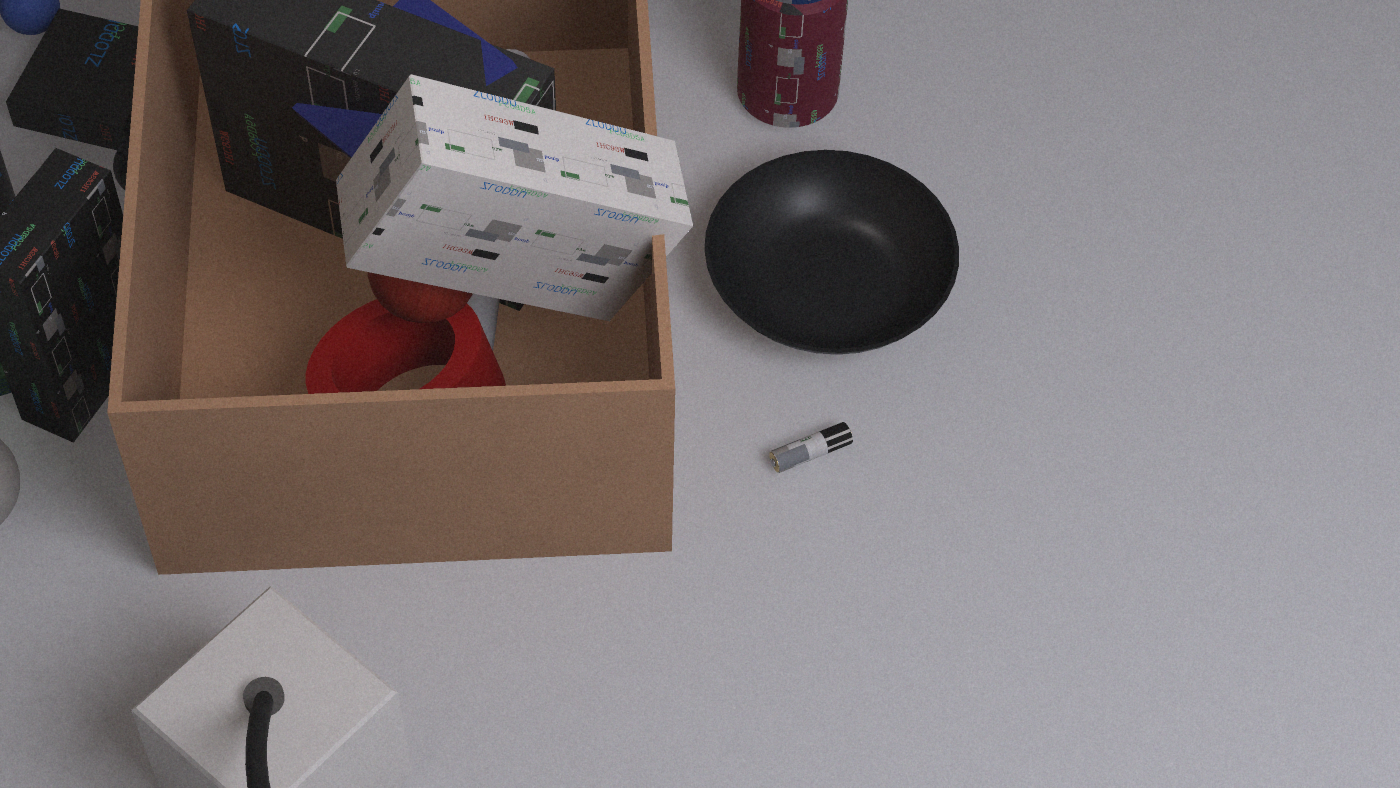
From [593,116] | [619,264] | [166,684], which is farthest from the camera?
[593,116]

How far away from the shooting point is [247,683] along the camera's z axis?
1.314 meters

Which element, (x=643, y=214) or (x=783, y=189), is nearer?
(x=643, y=214)

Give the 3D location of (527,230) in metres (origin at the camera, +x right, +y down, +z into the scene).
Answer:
(-0.094, -0.089, 1.377)

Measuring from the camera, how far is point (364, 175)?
4.512 ft

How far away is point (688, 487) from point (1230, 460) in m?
0.330

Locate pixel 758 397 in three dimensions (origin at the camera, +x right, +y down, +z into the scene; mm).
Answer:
(36, 2, 1547)

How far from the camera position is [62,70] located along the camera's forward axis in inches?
64.93

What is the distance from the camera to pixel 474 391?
4.396 ft

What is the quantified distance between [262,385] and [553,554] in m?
0.216

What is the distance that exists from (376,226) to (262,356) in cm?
23.3

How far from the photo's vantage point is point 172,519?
141.9 cm

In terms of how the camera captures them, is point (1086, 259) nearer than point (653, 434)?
No

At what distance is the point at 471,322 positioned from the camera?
1467 mm

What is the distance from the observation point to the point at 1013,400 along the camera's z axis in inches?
60.99

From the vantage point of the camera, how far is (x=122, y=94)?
163.9 centimetres

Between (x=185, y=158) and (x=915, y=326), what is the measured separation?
47.5 centimetres
